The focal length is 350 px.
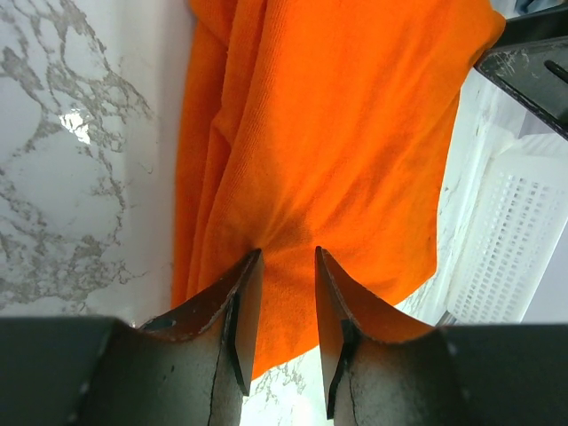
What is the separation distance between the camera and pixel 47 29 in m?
0.08

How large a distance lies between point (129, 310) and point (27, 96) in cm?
7.3

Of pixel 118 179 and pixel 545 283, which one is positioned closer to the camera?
pixel 118 179

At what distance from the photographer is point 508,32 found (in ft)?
0.74

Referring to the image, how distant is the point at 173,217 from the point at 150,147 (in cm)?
2.7

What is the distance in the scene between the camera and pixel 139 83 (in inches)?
3.85

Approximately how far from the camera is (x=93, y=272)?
10.6 cm

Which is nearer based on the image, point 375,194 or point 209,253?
point 209,253

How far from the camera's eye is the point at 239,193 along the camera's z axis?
0.12 m

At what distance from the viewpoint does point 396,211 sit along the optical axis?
0.721 ft

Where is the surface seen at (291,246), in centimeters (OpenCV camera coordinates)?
(0.1, 1.5, 16.1)

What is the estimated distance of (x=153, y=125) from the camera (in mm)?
105

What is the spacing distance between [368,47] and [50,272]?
0.481 feet

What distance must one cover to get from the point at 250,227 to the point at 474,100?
304 mm

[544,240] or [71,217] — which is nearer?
[71,217]

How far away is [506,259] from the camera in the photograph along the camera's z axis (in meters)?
0.48

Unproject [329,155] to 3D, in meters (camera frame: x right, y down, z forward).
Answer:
(0.018, -0.027, 0.158)
